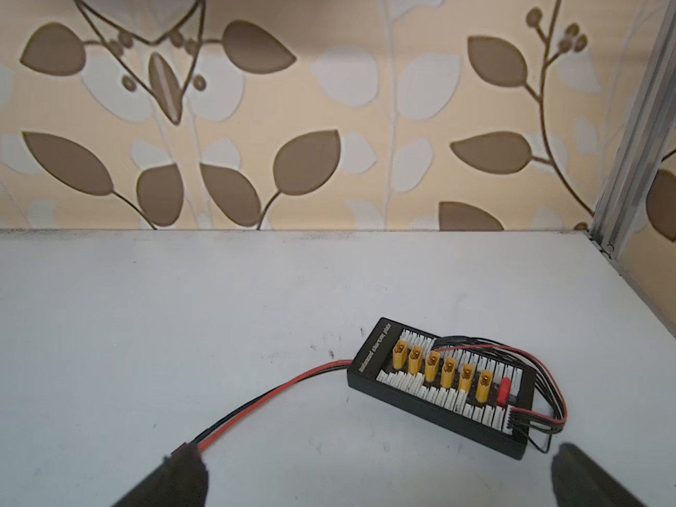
The red-black lead at x=267, y=400: left or right of the hand?
A) left
B) right
A

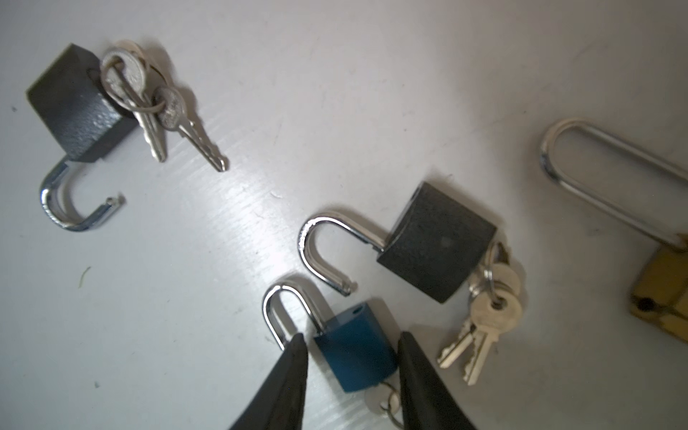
The grey padlock at x=435, y=242: left or right of the hand?
A) left
B) right
B

